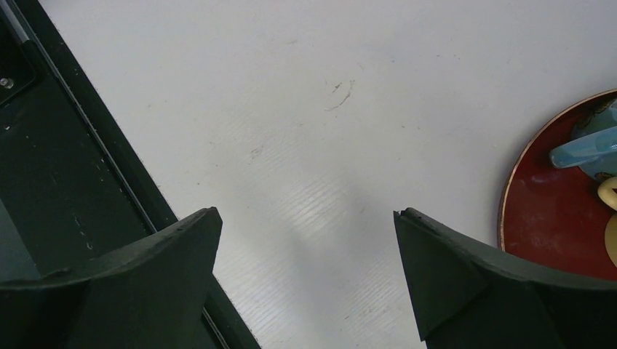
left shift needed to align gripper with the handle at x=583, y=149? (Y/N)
N
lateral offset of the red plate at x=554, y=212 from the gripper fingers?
right: 24.5 centimetres
